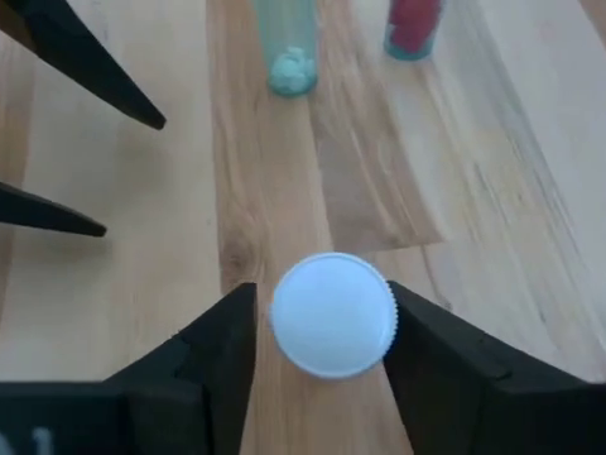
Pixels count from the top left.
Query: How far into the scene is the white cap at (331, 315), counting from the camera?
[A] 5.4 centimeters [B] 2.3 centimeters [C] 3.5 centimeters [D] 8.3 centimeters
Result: [D] 8.3 centimeters
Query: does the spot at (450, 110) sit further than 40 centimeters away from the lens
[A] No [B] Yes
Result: [A] No
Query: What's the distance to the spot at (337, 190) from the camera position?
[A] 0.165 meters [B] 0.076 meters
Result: [A] 0.165 meters
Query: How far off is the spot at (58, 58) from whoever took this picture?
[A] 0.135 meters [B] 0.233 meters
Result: [A] 0.135 meters
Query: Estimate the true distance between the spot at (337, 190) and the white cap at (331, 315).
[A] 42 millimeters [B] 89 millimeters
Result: [B] 89 millimeters
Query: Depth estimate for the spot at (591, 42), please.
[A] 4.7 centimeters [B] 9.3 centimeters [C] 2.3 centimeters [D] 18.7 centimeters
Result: [D] 18.7 centimeters
